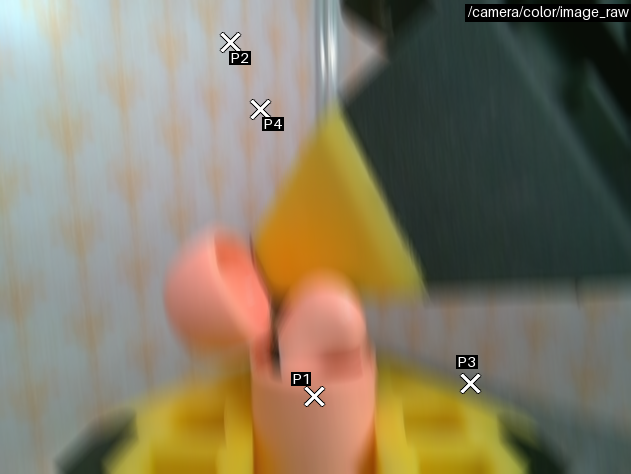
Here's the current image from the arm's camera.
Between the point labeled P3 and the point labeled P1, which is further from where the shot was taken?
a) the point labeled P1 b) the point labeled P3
b
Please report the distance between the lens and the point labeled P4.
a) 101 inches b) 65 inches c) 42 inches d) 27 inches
d
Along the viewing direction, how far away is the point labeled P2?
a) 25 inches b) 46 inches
a
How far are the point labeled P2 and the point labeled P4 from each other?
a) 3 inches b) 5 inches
b
